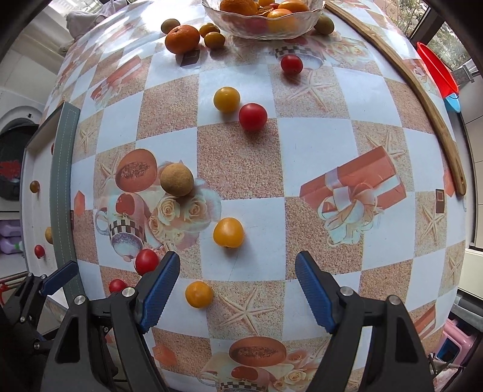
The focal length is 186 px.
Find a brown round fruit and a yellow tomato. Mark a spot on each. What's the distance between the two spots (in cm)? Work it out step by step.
Brown round fruit: pixel (177, 179), depth: about 12.4 cm
Yellow tomato: pixel (228, 233), depth: about 12.2 cm
Offset across the image: about 5.1 cm
Depth offset = 12.4 - 12.2 = 0.2 cm
Total distance = sqrt(offset across the image^2 + depth offset^2) = sqrt(5.1^2 + 0.2^2) = 5.1 cm
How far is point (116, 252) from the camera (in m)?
0.156
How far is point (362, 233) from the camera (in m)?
0.122
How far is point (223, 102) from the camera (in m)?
0.125
